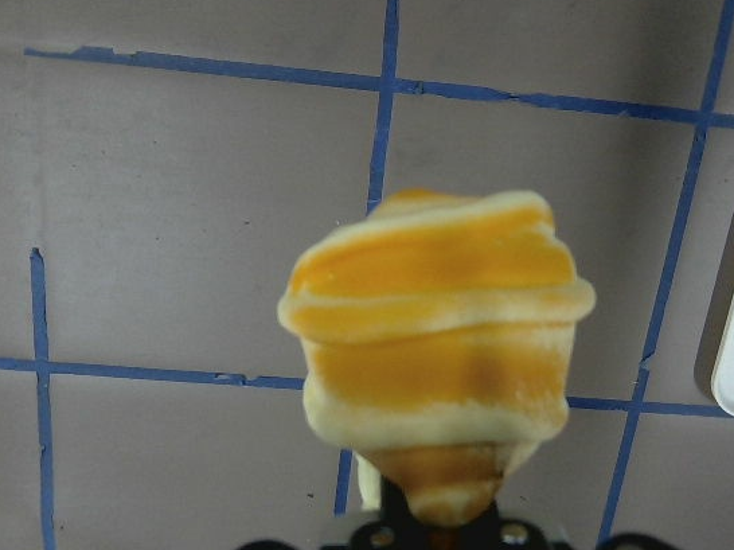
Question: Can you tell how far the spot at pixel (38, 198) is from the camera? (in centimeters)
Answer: 45.8

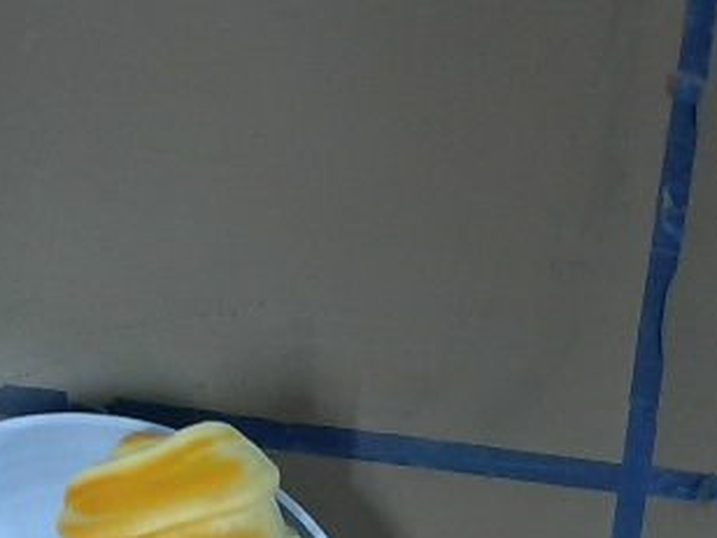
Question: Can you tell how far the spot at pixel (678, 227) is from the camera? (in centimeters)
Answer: 35.3

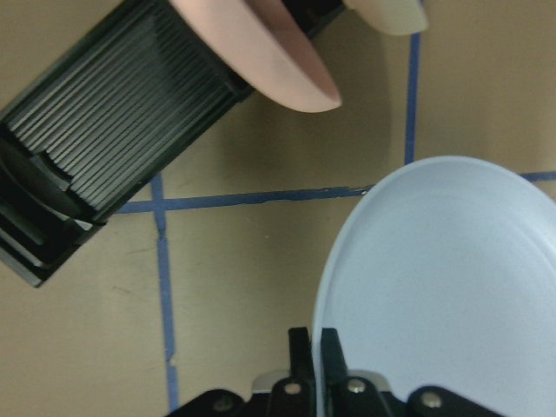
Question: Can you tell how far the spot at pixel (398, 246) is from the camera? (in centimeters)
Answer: 19.4

